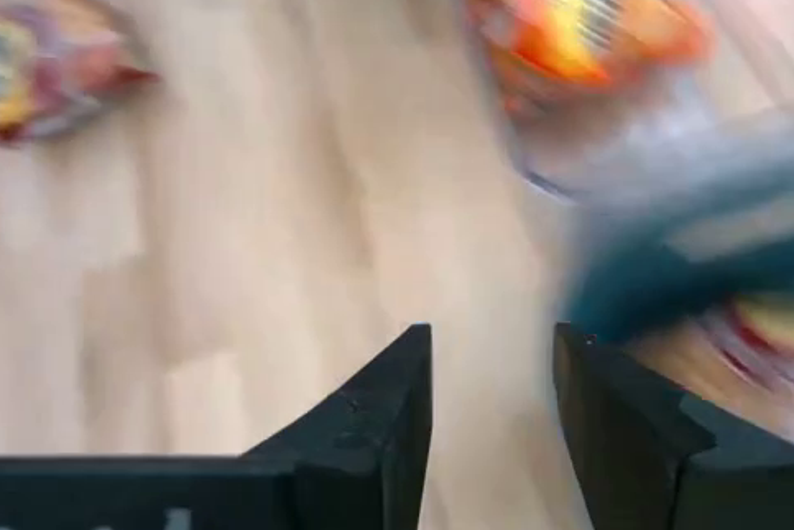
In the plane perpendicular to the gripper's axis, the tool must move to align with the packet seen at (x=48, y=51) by 27.3 cm to the left and 5.7 cm up.
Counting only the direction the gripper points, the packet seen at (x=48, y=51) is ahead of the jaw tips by 27.1 cm.
